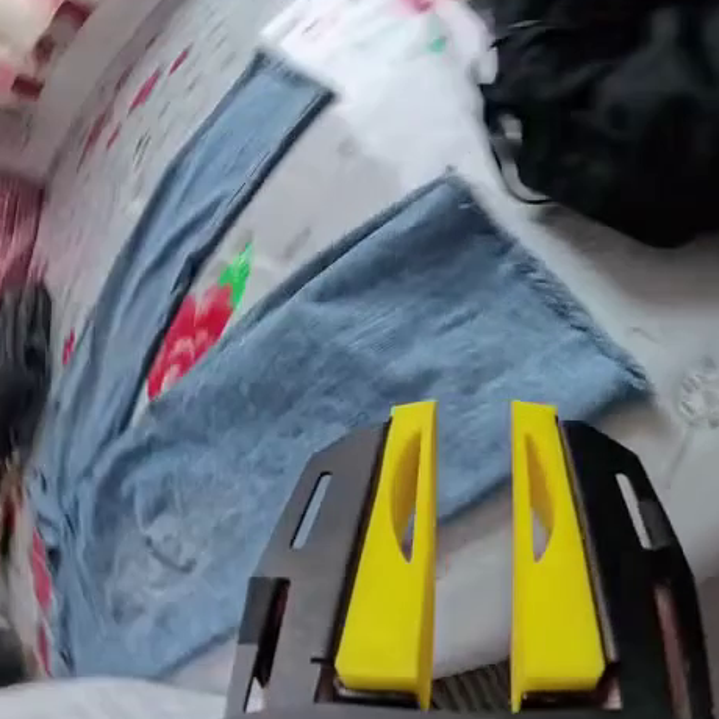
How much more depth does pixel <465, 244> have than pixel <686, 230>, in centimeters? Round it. 11 cm.
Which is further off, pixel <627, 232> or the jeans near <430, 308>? The jeans near <430, 308>.
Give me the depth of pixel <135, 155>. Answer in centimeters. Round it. 93 cm.
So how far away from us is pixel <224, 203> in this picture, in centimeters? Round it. 56 cm.
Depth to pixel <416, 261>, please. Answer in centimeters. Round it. 34 cm.
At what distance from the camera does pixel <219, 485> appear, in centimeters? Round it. 42 cm.
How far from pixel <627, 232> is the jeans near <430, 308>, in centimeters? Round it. 15 cm.
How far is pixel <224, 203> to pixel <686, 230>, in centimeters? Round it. 53 cm.
